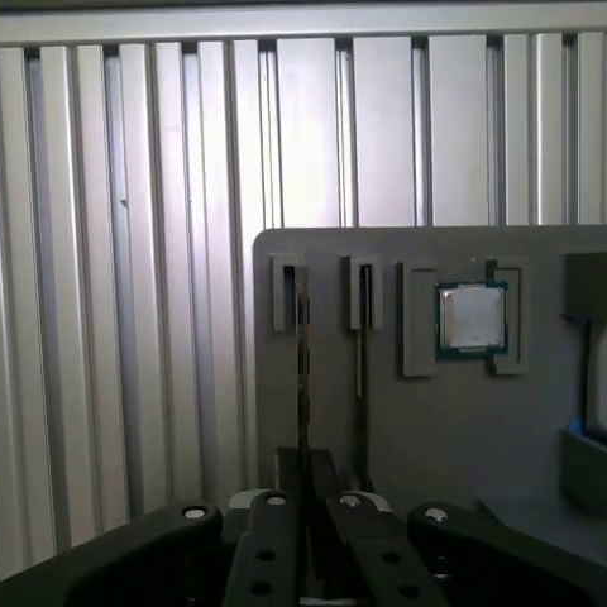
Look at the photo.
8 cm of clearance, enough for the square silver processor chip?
Yes.
